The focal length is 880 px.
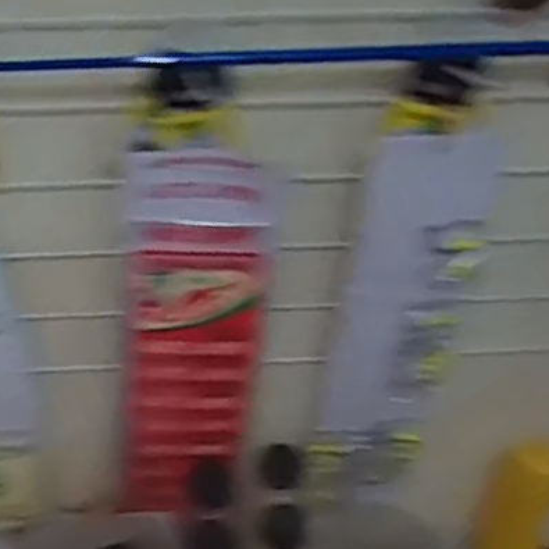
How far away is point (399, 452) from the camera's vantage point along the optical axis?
2.725ft

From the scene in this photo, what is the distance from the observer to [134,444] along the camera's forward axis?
763 mm

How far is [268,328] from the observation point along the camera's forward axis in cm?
73.5

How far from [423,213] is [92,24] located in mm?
276

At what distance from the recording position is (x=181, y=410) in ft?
2.438

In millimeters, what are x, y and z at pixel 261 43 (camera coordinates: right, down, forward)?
(-10, -156, 621)

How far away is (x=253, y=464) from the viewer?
80.0cm

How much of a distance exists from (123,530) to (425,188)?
0.417m

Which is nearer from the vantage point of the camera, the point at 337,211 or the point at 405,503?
the point at 337,211

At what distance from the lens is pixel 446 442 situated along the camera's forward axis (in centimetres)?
80.5

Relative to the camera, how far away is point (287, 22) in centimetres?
61.0

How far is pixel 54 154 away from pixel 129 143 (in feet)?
0.173

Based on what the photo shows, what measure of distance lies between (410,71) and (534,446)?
36.4 cm

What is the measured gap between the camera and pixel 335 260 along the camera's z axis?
2.256ft

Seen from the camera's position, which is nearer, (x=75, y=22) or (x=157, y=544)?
(x=75, y=22)

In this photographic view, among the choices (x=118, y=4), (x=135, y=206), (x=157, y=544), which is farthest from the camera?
(x=157, y=544)

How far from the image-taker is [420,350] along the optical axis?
2.490 feet

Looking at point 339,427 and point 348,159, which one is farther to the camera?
point 339,427

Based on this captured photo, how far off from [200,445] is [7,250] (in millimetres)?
252

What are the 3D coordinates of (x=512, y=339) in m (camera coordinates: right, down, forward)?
(0.194, 0.055, 0.750)

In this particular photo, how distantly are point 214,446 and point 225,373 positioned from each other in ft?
0.314

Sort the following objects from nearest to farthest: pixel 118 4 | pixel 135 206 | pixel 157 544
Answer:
pixel 118 4
pixel 135 206
pixel 157 544

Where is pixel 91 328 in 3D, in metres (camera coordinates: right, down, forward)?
(-0.162, 0.048, 0.767)
